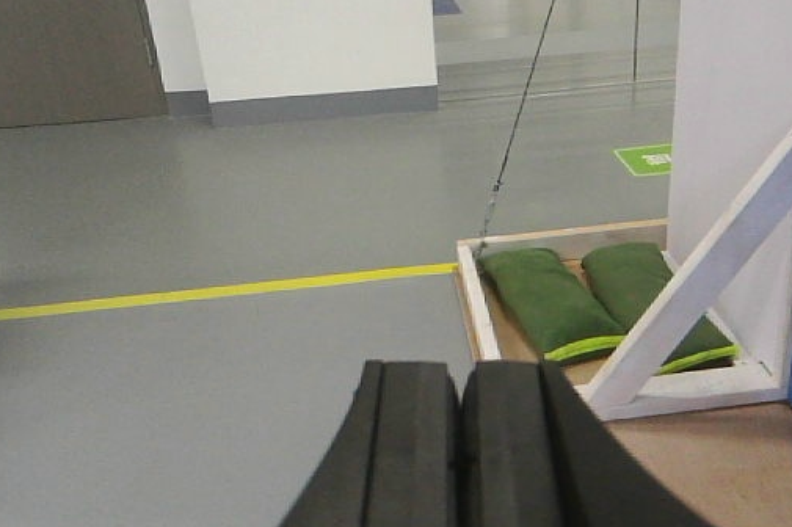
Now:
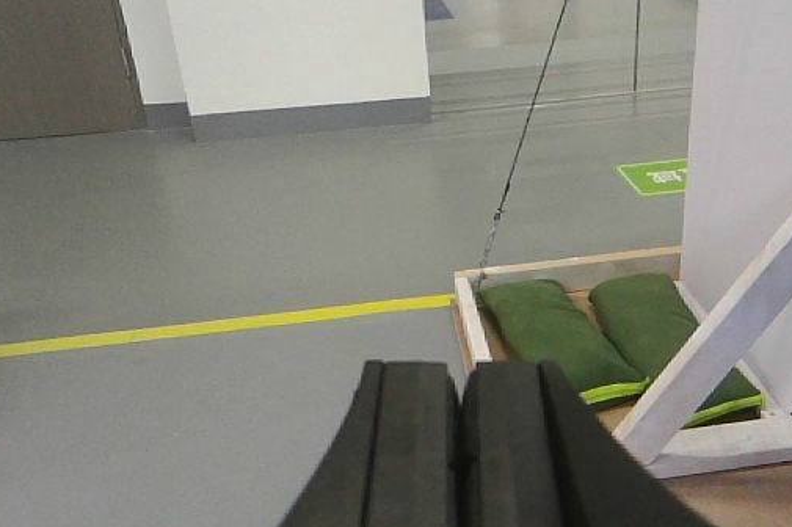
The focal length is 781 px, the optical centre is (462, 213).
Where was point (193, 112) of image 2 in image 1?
[212, 99]
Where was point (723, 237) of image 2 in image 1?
[703, 206]
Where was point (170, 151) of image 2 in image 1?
[190, 136]
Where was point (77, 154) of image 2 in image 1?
[102, 139]
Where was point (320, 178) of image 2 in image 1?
[333, 160]
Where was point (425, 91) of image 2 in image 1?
[433, 80]
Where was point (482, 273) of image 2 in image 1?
[482, 242]
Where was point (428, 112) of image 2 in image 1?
[437, 100]
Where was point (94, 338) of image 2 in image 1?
[125, 300]
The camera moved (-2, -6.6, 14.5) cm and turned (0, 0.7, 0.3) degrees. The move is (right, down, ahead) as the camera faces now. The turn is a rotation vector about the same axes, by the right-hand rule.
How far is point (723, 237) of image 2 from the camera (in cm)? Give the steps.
Match in image 1: (703, 206)
Lens distortion: small
With the camera's turn undone = (703, 206) rotated by (0, -0.7, -0.3) degrees = (693, 205)
Parallax in y = 205 - 237 = -32 px
Pixels from centre = 205 - 213 = -8 px
Depth = (focal length * move down - pixels from centre * move ahead) / parallax = (781 * (-6.6) - (-8) * 14.5) / (-32) = (-5154.6 - (-116)) / (-32) = -5038.6 / (-32) = 157.5 cm
